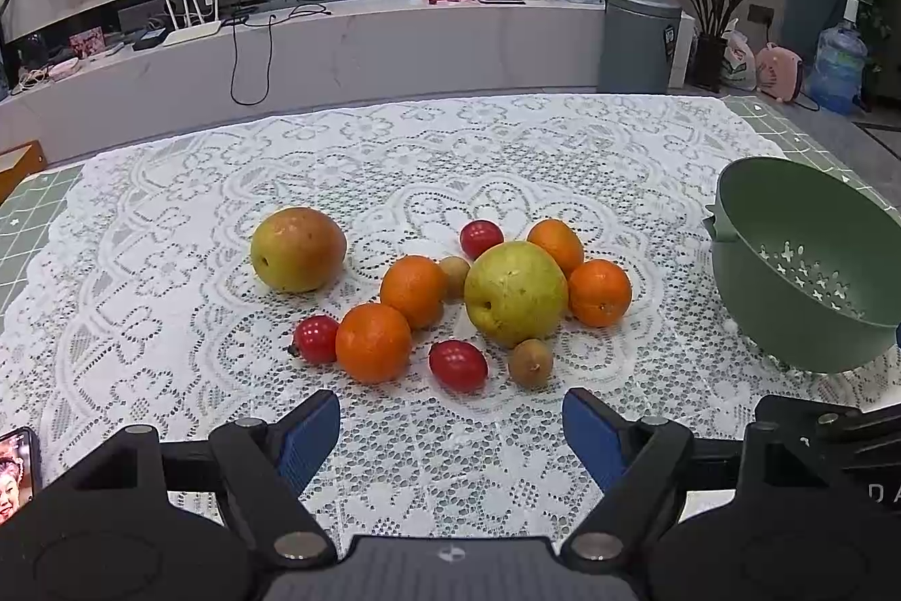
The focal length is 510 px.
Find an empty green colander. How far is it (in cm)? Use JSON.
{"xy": [821, 266], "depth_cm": 36.3}
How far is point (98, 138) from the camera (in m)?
1.413
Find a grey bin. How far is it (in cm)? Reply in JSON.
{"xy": [641, 43], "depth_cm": 137.8}
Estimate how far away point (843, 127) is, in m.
1.669
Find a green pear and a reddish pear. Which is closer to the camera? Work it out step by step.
Green pear: at (514, 294), depth ≈ 28.3 cm
Reddish pear: at (297, 249), depth ≈ 32.2 cm
Compare the depths: 28.3 < 32.2
Closer: green pear
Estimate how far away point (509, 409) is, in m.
0.285
